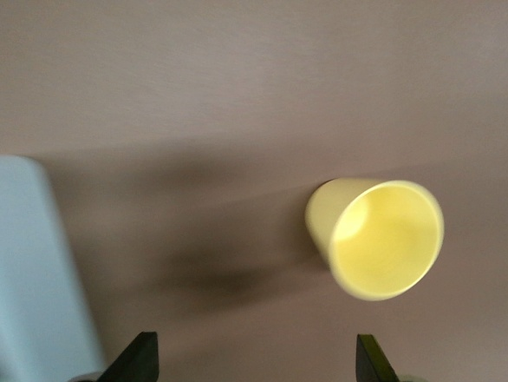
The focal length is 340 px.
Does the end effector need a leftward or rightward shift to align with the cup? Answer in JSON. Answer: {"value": "right"}
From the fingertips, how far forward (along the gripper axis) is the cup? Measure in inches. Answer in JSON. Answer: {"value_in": 4.8}
